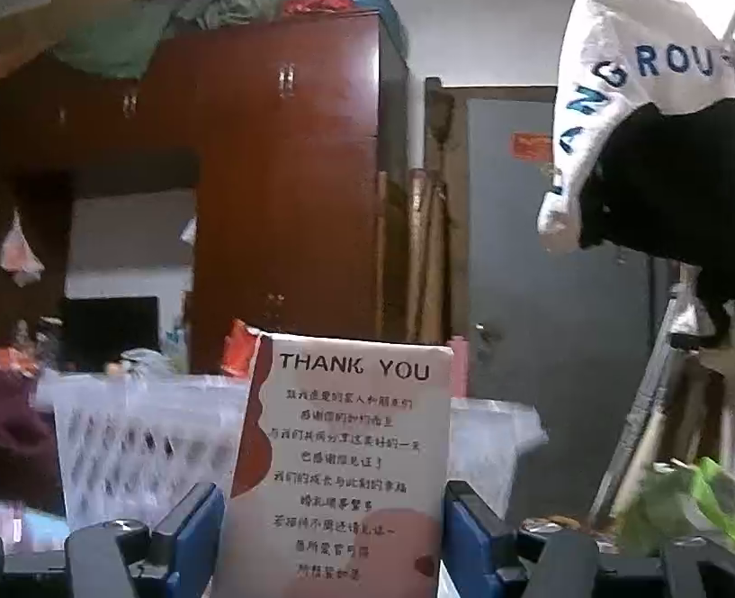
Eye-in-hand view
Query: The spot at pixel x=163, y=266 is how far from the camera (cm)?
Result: around 324.8 centimetres
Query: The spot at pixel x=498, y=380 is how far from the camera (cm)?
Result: around 269.0 centimetres
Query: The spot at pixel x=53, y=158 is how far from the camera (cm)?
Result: around 296.8 centimetres
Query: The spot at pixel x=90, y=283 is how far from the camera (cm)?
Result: around 335.8 centimetres
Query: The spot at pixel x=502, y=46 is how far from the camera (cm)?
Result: around 304.4 centimetres
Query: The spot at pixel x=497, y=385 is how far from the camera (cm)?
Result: around 269.0 centimetres
